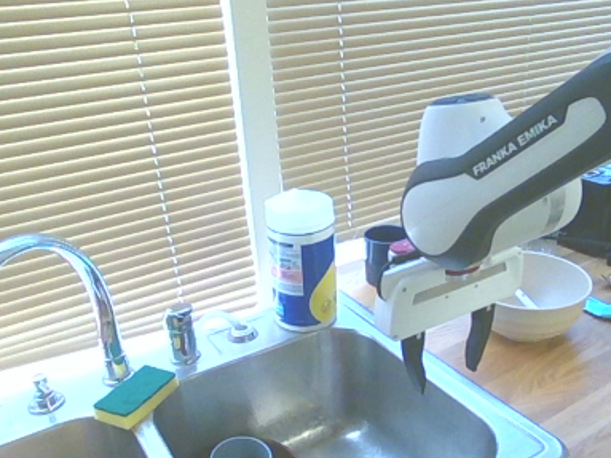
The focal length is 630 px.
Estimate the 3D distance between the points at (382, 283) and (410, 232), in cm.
12.6
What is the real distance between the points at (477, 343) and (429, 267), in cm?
15.3
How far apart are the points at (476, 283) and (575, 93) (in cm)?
33.7
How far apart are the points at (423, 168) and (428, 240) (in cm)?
6.5
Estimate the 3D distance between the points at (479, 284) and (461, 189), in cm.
24.9
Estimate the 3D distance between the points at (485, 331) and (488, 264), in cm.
10.3
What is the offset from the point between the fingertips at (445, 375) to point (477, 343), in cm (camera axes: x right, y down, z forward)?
3.8, -4.1, -0.6
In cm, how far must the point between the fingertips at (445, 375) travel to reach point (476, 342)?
5.6
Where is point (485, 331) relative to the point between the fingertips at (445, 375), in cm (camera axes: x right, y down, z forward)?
4.8, -5.7, -0.8
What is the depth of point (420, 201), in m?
0.544
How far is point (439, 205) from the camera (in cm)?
52.8
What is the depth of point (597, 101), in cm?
41.8
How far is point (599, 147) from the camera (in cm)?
42.4
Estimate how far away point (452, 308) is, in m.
0.723
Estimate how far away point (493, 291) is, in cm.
75.0
